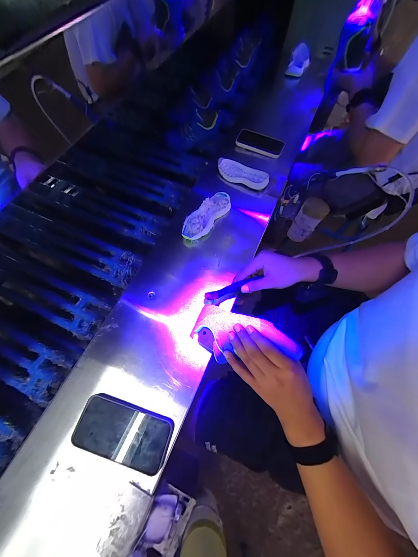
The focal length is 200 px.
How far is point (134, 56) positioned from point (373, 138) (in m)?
0.88

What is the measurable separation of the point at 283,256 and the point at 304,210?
0.29m

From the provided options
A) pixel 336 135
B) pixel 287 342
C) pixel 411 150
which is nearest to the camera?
pixel 287 342

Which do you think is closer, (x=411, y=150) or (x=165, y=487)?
(x=165, y=487)

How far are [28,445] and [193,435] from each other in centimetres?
31.9

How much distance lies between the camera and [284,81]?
2.756 feet

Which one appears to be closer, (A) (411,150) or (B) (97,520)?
(B) (97,520)

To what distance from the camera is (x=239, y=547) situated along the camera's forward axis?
0.86 meters

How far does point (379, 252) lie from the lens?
394 mm

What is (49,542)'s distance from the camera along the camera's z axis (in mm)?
300

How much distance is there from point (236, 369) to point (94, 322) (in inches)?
13.78

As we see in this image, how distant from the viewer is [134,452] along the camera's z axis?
33.1 centimetres

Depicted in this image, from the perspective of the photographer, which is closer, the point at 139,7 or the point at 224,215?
the point at 224,215

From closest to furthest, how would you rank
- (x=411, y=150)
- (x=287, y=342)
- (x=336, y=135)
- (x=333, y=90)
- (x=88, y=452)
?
(x=287, y=342), (x=88, y=452), (x=411, y=150), (x=333, y=90), (x=336, y=135)

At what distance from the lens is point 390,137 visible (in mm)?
492

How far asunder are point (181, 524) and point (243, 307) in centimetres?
55.3

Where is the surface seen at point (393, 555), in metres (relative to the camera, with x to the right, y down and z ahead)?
(0.228, 0.342, 0.242)

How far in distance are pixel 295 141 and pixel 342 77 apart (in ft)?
0.67

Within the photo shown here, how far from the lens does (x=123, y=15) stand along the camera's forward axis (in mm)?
649

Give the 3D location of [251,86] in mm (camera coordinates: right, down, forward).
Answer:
(181, -826, 844)

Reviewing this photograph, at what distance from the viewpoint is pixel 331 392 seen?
0.35 m

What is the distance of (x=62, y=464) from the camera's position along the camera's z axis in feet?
1.11

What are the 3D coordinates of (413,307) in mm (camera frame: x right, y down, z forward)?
(278, 39, 266)
